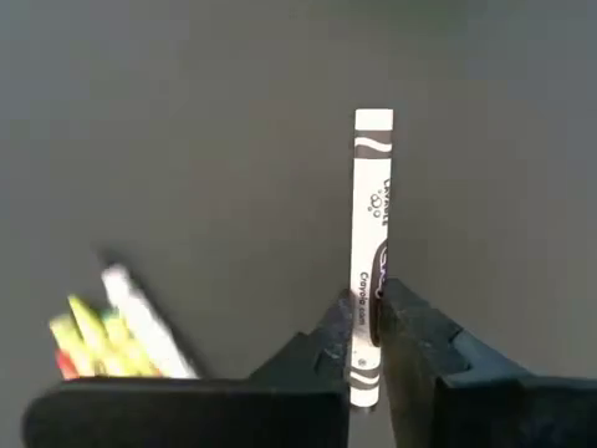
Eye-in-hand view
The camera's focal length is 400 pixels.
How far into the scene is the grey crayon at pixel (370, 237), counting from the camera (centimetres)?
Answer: 9.3 centimetres
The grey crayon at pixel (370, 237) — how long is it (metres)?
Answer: 0.069 metres
